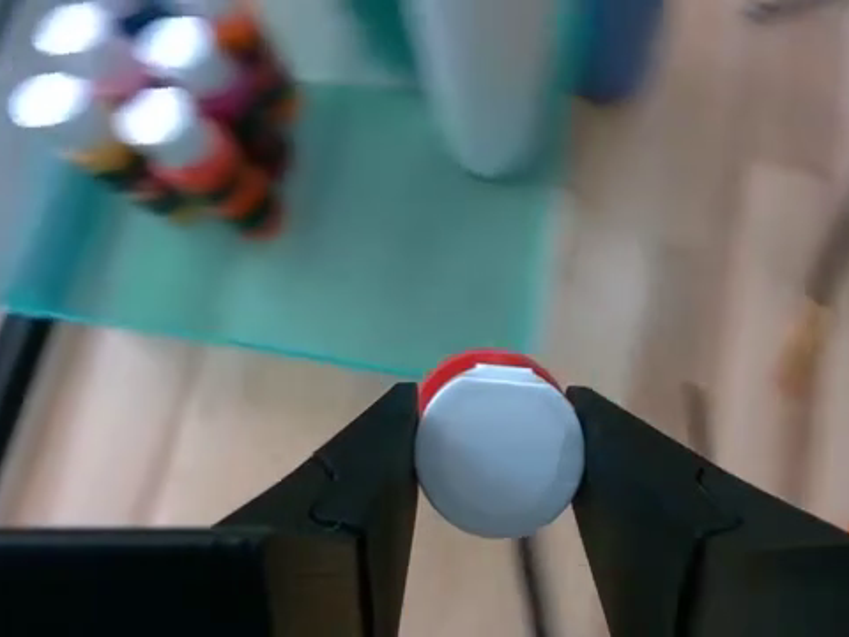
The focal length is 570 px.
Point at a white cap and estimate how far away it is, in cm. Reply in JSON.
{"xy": [499, 448], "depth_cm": 9.2}
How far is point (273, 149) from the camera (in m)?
0.313
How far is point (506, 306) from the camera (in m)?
0.299
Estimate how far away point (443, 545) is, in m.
0.276
